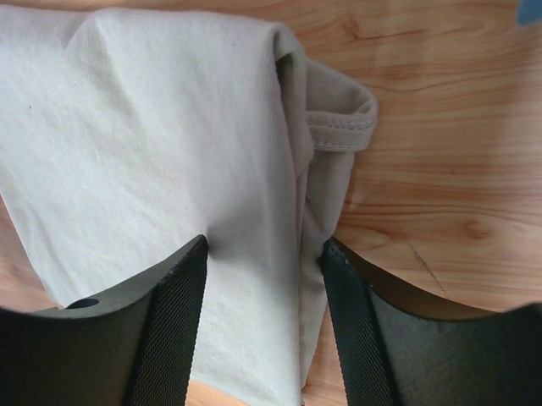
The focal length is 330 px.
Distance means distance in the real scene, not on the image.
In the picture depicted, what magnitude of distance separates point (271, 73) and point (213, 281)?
0.10 metres

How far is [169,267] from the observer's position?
10.7 cm

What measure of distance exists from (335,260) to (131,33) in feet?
0.38

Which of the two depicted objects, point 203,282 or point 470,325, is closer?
point 470,325

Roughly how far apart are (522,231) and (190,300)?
0.12 metres

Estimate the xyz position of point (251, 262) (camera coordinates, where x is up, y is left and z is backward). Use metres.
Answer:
(-0.026, 0.007, -0.142)

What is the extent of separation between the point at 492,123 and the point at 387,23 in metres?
0.04

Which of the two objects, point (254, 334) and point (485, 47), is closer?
point (485, 47)

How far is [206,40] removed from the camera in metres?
0.10

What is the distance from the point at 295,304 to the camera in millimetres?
142

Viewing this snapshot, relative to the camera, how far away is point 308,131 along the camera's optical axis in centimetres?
11.0

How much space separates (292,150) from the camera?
11.0 cm

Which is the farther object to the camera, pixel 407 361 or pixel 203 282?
pixel 203 282

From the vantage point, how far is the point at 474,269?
12.3 centimetres

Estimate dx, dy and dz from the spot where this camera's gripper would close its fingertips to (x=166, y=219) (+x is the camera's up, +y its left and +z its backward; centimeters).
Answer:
(1.2, 4.8, -1.0)

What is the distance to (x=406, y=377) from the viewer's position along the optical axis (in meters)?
0.06

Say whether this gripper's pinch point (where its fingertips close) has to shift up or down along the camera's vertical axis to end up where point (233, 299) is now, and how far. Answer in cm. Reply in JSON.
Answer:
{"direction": "down", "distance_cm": 2.8}

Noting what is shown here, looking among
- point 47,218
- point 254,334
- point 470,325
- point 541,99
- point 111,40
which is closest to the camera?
point 470,325

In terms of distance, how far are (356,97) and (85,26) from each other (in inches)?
4.36

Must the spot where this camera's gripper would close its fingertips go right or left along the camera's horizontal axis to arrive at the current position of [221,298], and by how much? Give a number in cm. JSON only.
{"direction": "left", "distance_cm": 2.2}

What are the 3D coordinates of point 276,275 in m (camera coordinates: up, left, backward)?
(-0.030, -0.004, -0.135)

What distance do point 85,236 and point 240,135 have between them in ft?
0.46

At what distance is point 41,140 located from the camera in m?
0.18

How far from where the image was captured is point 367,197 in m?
0.13

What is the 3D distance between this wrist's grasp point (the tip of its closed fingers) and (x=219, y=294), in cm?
3.8

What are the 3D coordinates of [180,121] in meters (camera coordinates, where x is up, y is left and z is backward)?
(0.031, 0.034, -0.127)

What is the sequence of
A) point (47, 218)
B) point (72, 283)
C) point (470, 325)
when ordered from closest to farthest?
point (470, 325), point (47, 218), point (72, 283)
